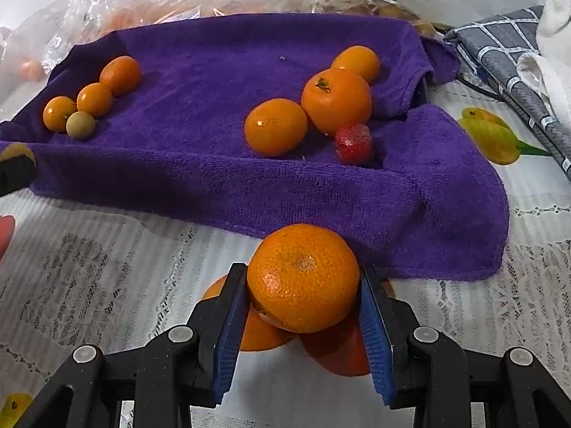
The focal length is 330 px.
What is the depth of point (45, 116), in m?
0.213
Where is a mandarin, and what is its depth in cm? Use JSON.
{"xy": [303, 270], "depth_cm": 10.2}
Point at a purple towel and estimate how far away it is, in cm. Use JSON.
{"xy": [248, 62], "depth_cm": 27.4}
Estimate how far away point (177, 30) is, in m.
0.297
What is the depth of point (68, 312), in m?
0.127
